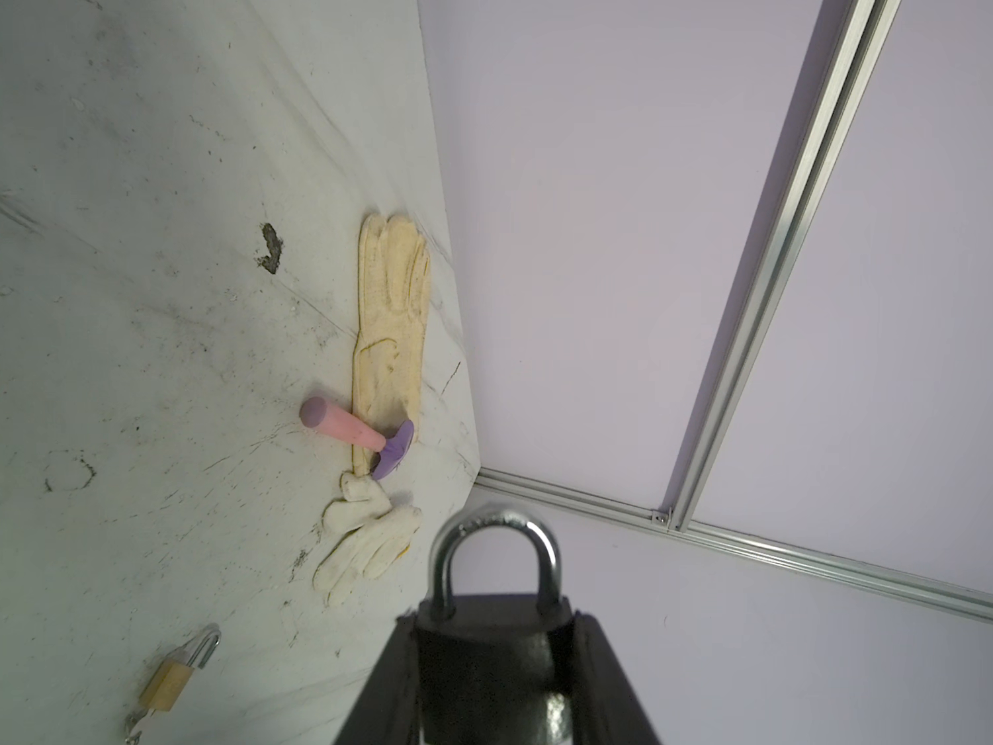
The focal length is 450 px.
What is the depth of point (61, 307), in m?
0.207
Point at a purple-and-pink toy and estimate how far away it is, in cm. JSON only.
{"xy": [323, 415], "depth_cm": 36.5}
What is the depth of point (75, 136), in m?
0.202
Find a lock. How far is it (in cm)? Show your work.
Pixel: (495, 643)
Edge pixels: (415, 629), (571, 632)
Span in pixels = √((571 − 415)² + (632 − 629)²) = 156 px
Actual span ≈ 3.2 cm
Distance = focal length × actual span / span in pixels = 450 × 3.2 / 156 = 9.2 cm
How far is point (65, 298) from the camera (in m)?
0.208
